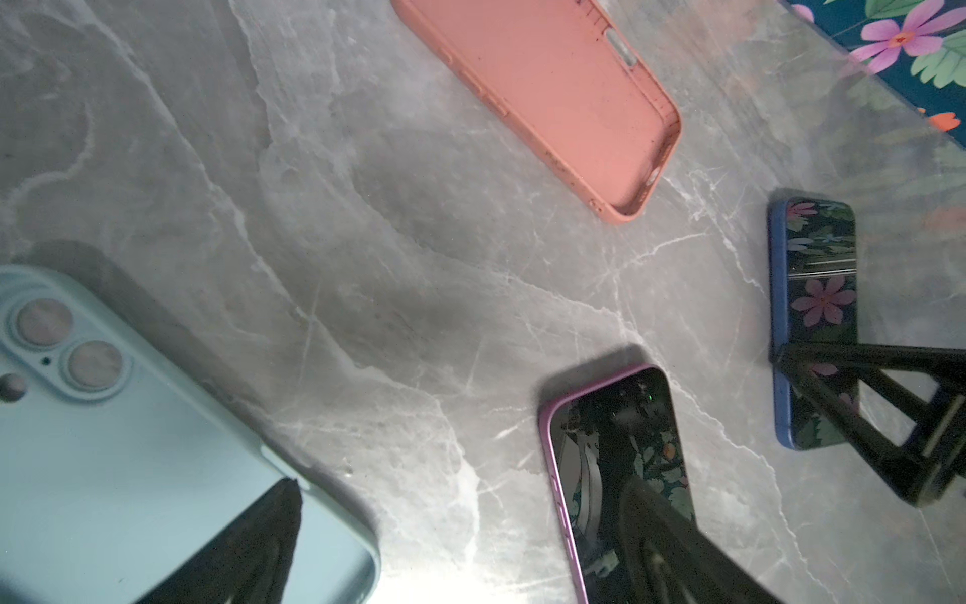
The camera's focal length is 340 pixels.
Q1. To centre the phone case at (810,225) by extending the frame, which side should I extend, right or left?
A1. right

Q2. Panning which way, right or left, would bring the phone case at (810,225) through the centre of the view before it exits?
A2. right

